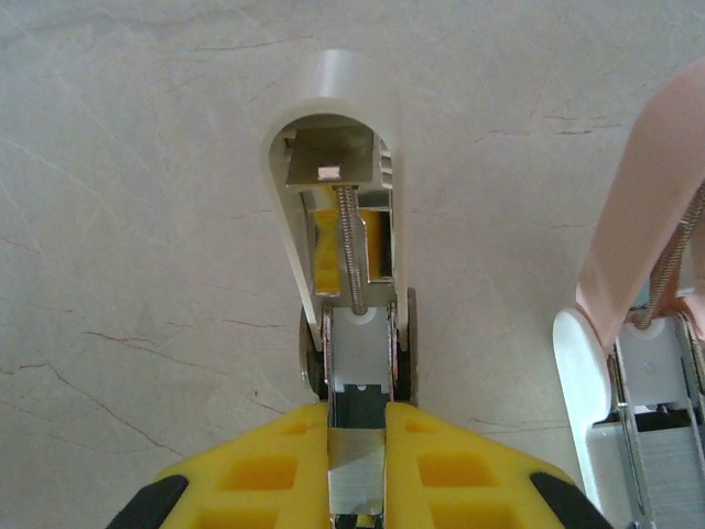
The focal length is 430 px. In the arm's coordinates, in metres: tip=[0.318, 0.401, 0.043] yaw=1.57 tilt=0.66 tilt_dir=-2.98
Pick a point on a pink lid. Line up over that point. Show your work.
Pink lid: at (650, 209)
Spot straight below the gripper: (354, 428)
Offset right in the image ≈ 0.049 m
Offset up in the image ≈ 0.037 m
Image right, in the arm's axes = (cos(yaw), sin(yaw)) = (cos(1.57), sin(1.57)) = (0.001, 1.000)
Image up, in the arm's axes = (-sin(yaw), cos(yaw)) = (-1.000, 0.001)
Move = offset right * image right + offset up * image up = 0.049 * (0.001, 1.000) + 0.037 * (-1.000, 0.001) = (-0.037, 0.049) m
Goal = tip + move = (0.318, 0.401) + (-0.037, 0.049) = (0.281, 0.450) m
Distance to move = sqrt((-0.037)^2 + 0.049^2) = 0.061 m
Lined up before moving (within 0.02 m)? 0.061 >= 0.02, so no
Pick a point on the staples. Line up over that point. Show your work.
Staples: at (652, 485)
Spot straight below the gripper: (354, 428)
Offset right in the image ≈ 0.063 m
Offset up in the image ≈ -0.013 m
Image right, in the arm's axes = (cos(yaw), sin(yaw)) = (cos(1.57), sin(1.57)) = (0.001, 1.000)
Image up, in the arm's axes = (-sin(yaw), cos(yaw)) = (-1.000, 0.001)
Move = offset right * image right + offset up * image up = 0.063 * (0.001, 1.000) + (-0.013) * (-1.000, 0.001) = (0.013, 0.063) m
Goal = tip + move = (0.318, 0.401) + (0.013, 0.063) = (0.331, 0.464) m
Distance to move = sqrt(0.013^2 + 0.063^2) = 0.064 m
Lined up before moving (within 0.02 m)? 0.064 >= 0.02, so no
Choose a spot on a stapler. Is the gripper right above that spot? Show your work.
Stapler: at (336, 165)
Spot straight below the gripper: (354, 428)
Offset right in the image ≈ 0.002 m
Offset up in the image ≈ 0.045 m
Image right, in the arm's axes = (cos(yaw), sin(yaw)) = (cos(1.57), sin(1.57)) = (0.001, 1.000)
Image up, in the arm's axes = (-sin(yaw), cos(yaw)) = (-1.000, 0.001)
Move = offset right * image right + offset up * image up = 0.002 * (0.001, 1.000) + 0.045 * (-1.000, 0.001) = (-0.045, 0.002) m
Goal = tip + move = (0.318, 0.401) + (-0.045, 0.002) = (0.273, 0.403) m
Distance to move = sqrt((-0.045)^2 + 0.002^2) = 0.045 m
Lined up (within 0.02 m)? 0.045 >= 0.02, so no
